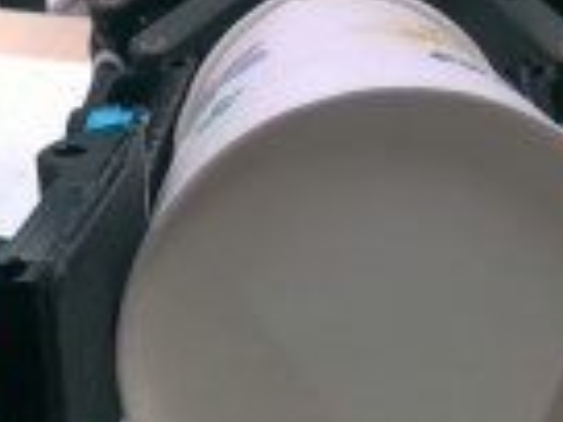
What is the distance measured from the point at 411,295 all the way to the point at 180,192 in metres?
0.023

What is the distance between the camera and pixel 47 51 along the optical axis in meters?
0.557

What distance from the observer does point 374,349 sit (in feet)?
0.274

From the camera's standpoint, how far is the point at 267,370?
8.4 centimetres

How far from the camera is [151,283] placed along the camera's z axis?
0.082 metres

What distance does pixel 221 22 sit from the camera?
18.9 cm

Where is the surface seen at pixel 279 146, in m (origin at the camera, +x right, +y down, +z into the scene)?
(0.000, -0.006, 0.080)

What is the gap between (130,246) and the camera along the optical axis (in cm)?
9.3

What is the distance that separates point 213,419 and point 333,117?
30 millimetres

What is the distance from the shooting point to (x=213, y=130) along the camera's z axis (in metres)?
0.089

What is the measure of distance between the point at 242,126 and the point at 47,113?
0.403 metres

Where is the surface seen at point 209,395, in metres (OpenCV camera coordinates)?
(-0.007, 0.017, 0.084)

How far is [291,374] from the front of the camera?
3.30 inches

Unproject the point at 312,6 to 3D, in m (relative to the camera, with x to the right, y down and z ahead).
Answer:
(0.005, -0.032, 0.138)

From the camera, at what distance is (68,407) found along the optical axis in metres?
0.077
